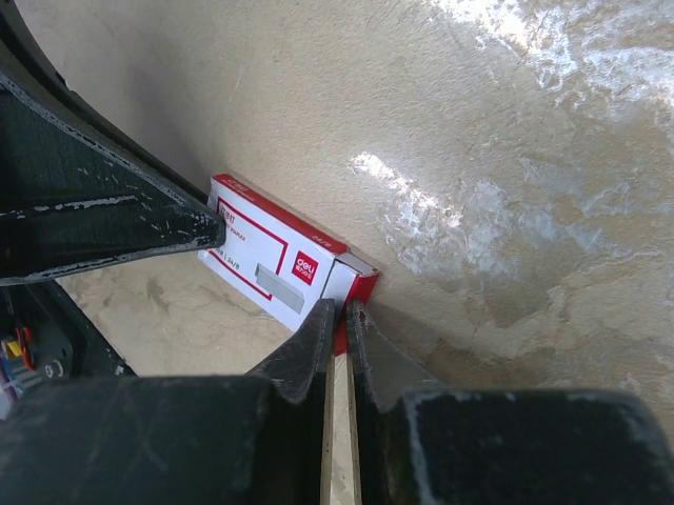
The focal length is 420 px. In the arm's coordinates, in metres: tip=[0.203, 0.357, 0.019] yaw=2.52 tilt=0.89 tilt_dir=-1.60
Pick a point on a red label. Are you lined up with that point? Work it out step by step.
Red label: at (305, 267)
Spot straight below the gripper: (341, 308)
Offset right in the picture ≈ -0.014 m
Offset up in the picture ≈ 0.014 m
Picture right, in the arm's axes = (cos(yaw), sin(yaw)) = (cos(2.52), sin(2.52)) = (-0.813, 0.582)
Picture up, in the arm's axes = (-sin(yaw), cos(yaw)) = (-0.582, -0.813)
Move = offset right · picture right + offset up · picture up = -0.014 · (-0.813, 0.582) + 0.014 · (-0.582, -0.813) = (0.003, -0.020) m
Target = tip + move = (0.203, 0.357) + (0.003, -0.020) = (0.206, 0.337) m
Distance to move = √(0.003² + (-0.020)²) = 0.02022 m
Lined up (within 0.02 m)? 0.02022 ≥ 0.02, so no
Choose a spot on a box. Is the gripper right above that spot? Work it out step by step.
Box: at (279, 260)
Spot straight below the gripper: (341, 308)
Offset right in the picture ≈ -0.027 m
Offset up in the picture ≈ 0.015 m
Picture right, in the arm's axes = (cos(yaw), sin(yaw)) = (cos(2.52), sin(2.52)) = (-0.813, 0.582)
Picture up, in the arm's axes = (-sin(yaw), cos(yaw)) = (-0.582, -0.813)
Move = offset right · picture right + offset up · picture up = -0.027 · (-0.813, 0.582) + 0.015 · (-0.582, -0.813) = (0.013, -0.028) m
Target = tip + move = (0.203, 0.357) + (0.013, -0.028) = (0.216, 0.329) m
Distance to move = √(0.013² + (-0.028)²) = 0.031 m
Lined up (within 0.02 m)? 0.031 ≥ 0.02, so no
